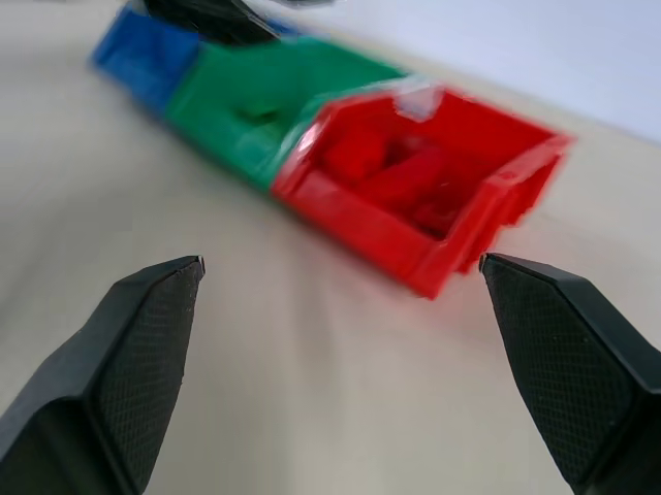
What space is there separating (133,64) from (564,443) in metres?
0.388

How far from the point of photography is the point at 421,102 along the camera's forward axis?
1.077ft

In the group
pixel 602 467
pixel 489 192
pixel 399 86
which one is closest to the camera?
pixel 602 467

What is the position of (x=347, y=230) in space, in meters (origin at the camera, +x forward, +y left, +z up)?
(0.237, -0.013, 0.009)

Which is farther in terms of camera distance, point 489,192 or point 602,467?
point 489,192

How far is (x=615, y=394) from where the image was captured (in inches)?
2.33

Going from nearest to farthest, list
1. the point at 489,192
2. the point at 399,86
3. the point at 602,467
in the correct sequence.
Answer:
the point at 602,467 → the point at 489,192 → the point at 399,86

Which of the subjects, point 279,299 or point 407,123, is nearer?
point 279,299

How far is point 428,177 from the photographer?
0.256m

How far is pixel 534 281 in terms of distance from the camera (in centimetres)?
7.9

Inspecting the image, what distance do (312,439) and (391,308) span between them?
96 mm

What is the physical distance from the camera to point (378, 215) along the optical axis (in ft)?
0.760

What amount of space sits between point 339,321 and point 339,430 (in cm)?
6.5

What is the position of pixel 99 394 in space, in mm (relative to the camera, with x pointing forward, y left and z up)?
(56, 31, -20)

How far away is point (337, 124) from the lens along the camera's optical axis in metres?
0.265

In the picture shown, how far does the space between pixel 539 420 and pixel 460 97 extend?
292 millimetres

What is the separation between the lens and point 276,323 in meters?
0.217

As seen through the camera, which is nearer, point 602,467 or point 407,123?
point 602,467

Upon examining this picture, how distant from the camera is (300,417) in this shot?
0.174m

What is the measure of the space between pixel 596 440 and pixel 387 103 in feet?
0.896

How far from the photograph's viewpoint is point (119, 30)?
340 mm

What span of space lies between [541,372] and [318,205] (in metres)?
0.184

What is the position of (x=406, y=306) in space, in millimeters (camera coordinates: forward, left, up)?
(243, -48, -36)
